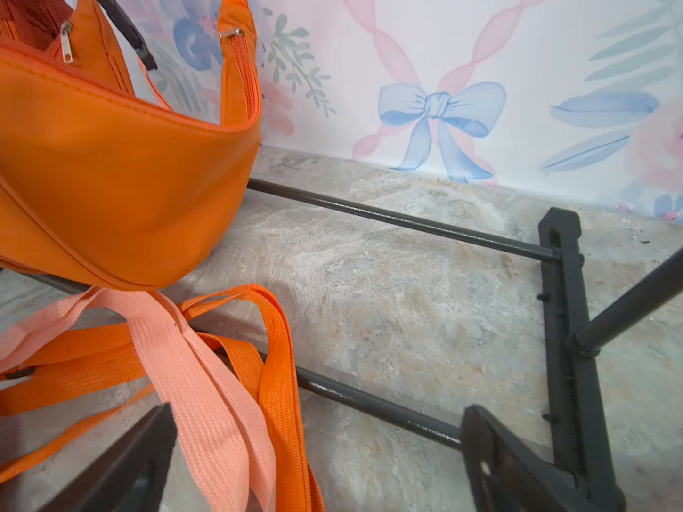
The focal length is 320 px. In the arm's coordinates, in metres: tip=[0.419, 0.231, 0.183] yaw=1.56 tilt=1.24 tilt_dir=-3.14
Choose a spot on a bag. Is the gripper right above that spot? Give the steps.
Bag: at (238, 421)
Where the gripper would land: (334, 507)
Gap right in the picture ≈ -0.065 m
Gap up in the picture ≈ 0.040 m
Picture right, in the arm's axes = (cos(yaw), sin(yaw)) = (cos(1.56), sin(1.56)) = (0.011, 1.000)
Picture up, in the arm's axes = (-sin(yaw), cos(yaw)) = (-1.000, 0.011)
Move = gap right * picture right + gap up * picture up = -0.065 * (0.011, 1.000) + 0.040 * (-1.000, 0.011) = (-0.041, -0.065) m
Target = tip + move = (0.419, 0.231) + (-0.041, -0.065) = (0.378, 0.166) m
Length of the move = sqrt((-0.041)^2 + (-0.065)^2) = 0.077 m
Lined up (within 0.02 m)? 0.077 >= 0.02, so no
